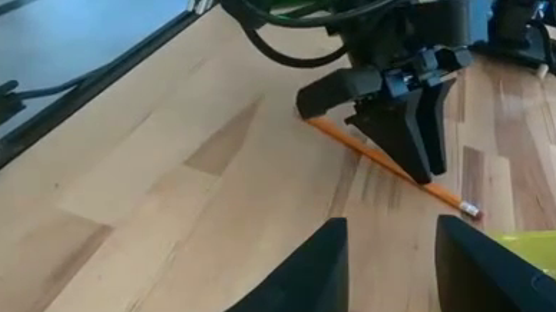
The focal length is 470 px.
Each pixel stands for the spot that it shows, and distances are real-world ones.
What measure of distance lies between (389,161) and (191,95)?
0.598 ft

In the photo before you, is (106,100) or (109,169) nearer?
(109,169)

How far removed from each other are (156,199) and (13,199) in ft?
0.28

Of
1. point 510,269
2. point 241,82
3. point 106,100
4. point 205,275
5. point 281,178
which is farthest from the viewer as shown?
point 241,82

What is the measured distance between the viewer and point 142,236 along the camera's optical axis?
30.4 centimetres

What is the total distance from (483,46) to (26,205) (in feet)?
1.67

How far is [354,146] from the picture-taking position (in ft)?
1.29

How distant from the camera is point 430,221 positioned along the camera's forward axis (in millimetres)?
337

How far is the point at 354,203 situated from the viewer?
344mm

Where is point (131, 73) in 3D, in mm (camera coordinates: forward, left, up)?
(441, 129, 74)

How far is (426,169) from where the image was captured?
0.35 m

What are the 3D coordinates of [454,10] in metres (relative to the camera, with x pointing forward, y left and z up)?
(0.302, -0.119, 0.098)

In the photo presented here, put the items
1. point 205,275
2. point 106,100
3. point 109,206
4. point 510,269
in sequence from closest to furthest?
1. point 510,269
2. point 205,275
3. point 109,206
4. point 106,100

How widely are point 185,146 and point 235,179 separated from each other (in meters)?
0.05

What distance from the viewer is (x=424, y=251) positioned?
0.32m

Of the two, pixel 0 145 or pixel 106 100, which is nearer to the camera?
pixel 0 145

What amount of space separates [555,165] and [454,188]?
0.402 feet

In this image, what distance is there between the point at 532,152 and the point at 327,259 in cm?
41.1

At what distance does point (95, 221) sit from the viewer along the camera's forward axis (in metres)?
0.31

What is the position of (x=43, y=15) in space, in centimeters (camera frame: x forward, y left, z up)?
(211.9, 97.2, 59.3)

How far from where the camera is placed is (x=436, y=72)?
14.18 inches

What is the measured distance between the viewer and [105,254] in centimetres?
29.1

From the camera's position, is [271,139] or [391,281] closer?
[391,281]
